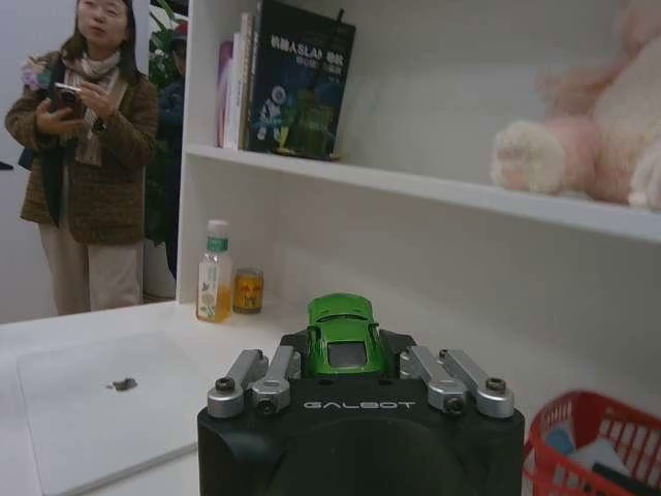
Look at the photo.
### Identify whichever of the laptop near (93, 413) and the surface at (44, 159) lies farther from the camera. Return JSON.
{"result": "surface at (44, 159)"}

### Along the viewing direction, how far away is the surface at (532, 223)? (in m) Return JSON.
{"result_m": 0.546}

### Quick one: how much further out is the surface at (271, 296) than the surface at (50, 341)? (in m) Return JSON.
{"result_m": 0.327}

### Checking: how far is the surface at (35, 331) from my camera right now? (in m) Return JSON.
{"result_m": 0.707}

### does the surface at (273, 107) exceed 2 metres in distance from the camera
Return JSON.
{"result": false}

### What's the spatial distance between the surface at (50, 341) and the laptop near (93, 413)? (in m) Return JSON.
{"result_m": 0.252}

